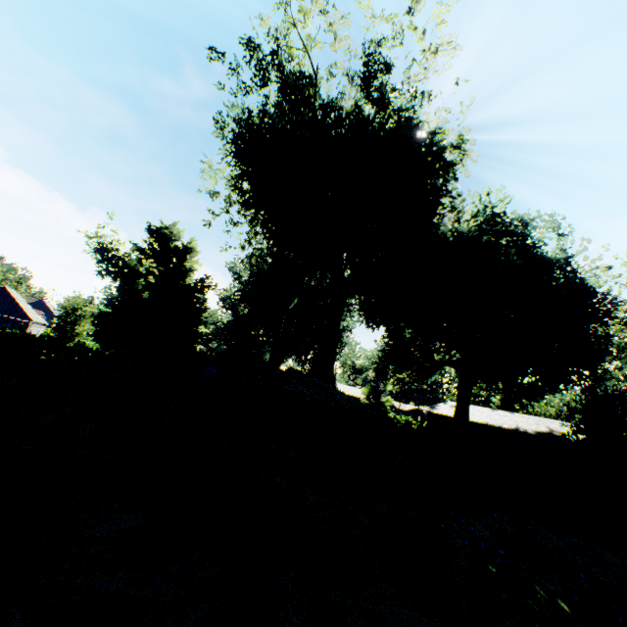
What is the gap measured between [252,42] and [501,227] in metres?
23.2

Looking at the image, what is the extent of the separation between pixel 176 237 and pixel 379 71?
148 feet

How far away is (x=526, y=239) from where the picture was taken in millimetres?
25531

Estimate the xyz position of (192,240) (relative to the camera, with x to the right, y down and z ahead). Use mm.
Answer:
(-20901, -12608, 54156)

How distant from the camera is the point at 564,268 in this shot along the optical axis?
28719 mm

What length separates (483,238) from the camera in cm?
2941

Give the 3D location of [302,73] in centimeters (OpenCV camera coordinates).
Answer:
(-61, -1293, 1692)

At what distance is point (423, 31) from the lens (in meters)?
15.5

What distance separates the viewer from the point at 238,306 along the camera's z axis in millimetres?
63594

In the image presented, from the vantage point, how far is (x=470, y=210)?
28828 mm

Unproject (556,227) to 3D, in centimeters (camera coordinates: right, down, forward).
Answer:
(2336, -822, 3008)

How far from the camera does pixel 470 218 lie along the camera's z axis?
28562 mm

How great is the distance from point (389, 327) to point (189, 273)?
35351mm

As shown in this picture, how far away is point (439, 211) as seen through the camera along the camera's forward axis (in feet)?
95.5

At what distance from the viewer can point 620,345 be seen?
3188 centimetres
